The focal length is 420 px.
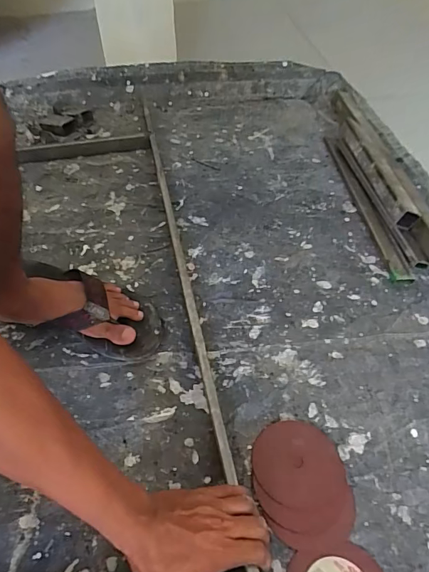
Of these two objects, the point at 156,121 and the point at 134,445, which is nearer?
the point at 134,445

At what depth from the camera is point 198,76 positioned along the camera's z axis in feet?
3.808

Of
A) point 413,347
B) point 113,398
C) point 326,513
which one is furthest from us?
point 413,347

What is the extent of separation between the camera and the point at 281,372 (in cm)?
58.3

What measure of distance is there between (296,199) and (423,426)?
491 millimetres

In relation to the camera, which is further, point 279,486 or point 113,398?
point 113,398

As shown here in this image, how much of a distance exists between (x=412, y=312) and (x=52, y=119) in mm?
924

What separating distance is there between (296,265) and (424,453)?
0.340 m

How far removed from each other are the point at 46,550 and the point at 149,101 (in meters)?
1.052

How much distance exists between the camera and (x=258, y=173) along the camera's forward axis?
92.2 centimetres

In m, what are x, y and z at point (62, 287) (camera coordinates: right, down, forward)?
(-0.227, 0.003, 0.611)

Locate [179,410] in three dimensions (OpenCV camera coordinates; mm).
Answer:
(-46, 165, 538)

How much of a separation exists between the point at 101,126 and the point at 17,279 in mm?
689

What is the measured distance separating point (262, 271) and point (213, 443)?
30.8cm

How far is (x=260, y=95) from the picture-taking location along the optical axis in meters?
1.181

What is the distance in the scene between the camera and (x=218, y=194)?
866mm

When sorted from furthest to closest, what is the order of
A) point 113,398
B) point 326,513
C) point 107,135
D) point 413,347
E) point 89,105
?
point 89,105 > point 107,135 > point 413,347 > point 113,398 > point 326,513

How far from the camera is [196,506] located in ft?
1.320

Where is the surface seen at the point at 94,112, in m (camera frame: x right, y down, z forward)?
(-0.311, -0.445, 1.079)

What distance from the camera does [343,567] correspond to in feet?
1.402

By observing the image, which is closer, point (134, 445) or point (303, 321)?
point (134, 445)

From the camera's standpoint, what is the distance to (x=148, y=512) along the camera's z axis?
1.227 feet

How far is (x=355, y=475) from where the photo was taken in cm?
49.2
